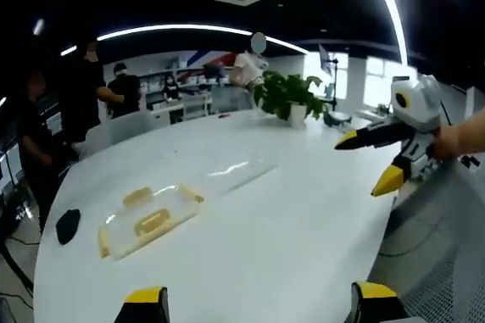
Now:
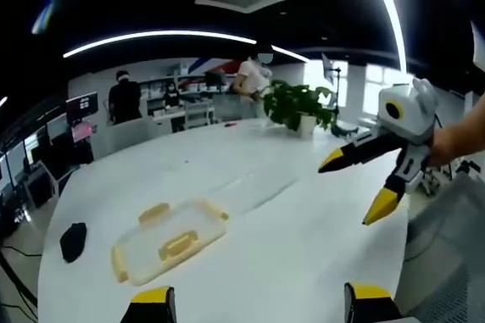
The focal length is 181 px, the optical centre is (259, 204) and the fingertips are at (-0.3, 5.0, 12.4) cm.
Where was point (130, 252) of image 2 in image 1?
[112, 231]
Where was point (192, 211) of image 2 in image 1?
[169, 194]
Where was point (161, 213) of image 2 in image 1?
[143, 196]
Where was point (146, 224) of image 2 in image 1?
[129, 206]
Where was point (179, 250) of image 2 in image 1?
[152, 227]
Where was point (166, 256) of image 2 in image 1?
[140, 232]
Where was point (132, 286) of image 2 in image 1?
[113, 261]
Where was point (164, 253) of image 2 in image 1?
[138, 230]
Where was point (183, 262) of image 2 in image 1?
[157, 238]
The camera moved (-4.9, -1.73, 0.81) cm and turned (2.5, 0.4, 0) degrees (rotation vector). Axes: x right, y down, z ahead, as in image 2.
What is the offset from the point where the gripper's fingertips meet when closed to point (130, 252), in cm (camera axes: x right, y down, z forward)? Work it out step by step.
In image 1: (112, 231)
Lens distortion: too large to triangulate
Estimated depth ≈ 21.8 cm
Right of the camera ≈ -19.9 cm
Down from the camera ≈ 7.5 cm
Offset = (right, down, depth) − fingertips = (-19.9, 7.5, 21.8) − (-0.3, 5.0, 12.4) = (-19.6, 2.5, 9.4) cm
Would closing now pinch that exact spot? no
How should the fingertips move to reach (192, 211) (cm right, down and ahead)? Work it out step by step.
In image 1: (169, 194)
Lens distortion: too large to triangulate
Estimated depth ≈ 30.9 cm
Right of the camera ≈ -12.2 cm
Down from the camera ≈ 1.3 cm
Offset = (right, down, depth) − fingertips = (-12.2, 1.3, 30.9) − (-0.3, 5.0, 12.4) = (-11.9, -3.7, 18.5) cm
Would closing now pinch that exact spot? no
